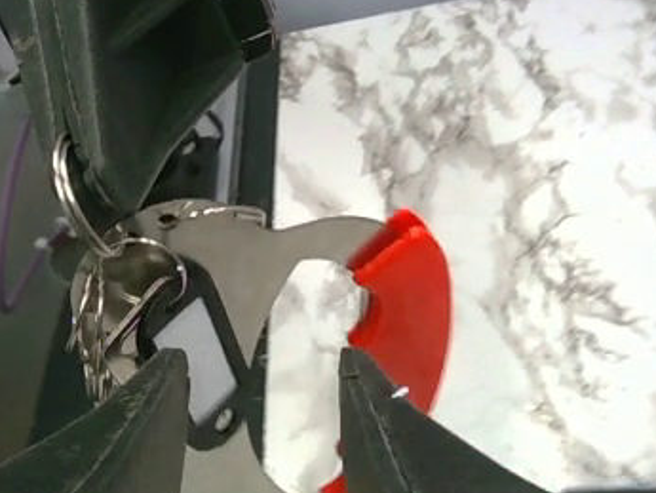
- measured depth of the spot at pixel 394,206: 56.4cm
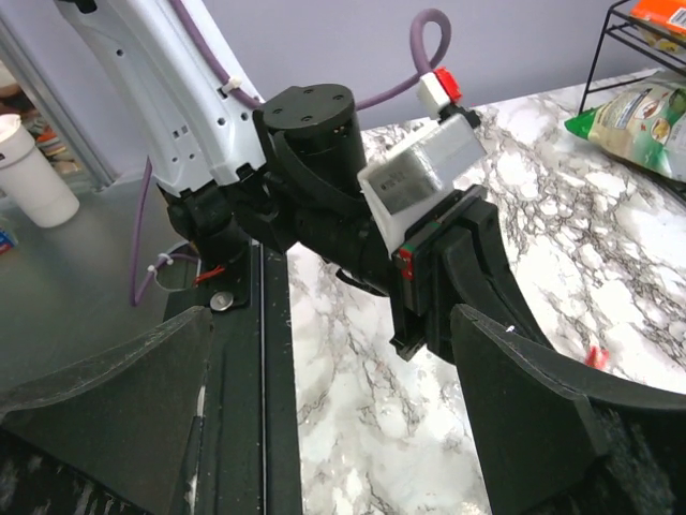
- measured depth of the spot at pixel 644,310: 44.0cm
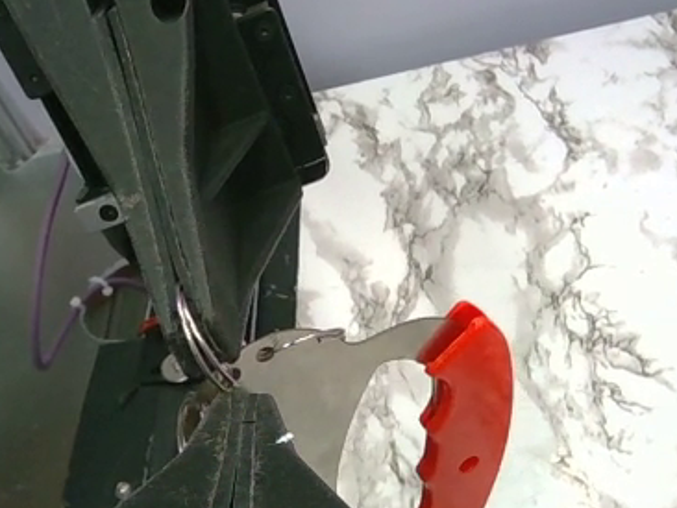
- measured depth of the spot at pixel 87,222: 22.1cm
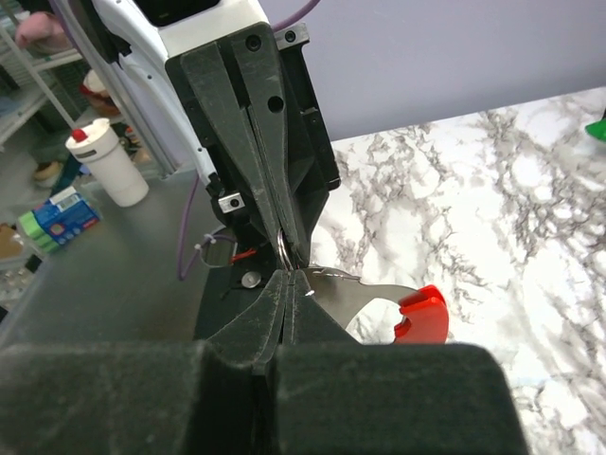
- measured depth of the spot at pixel 445,134: 69.2cm
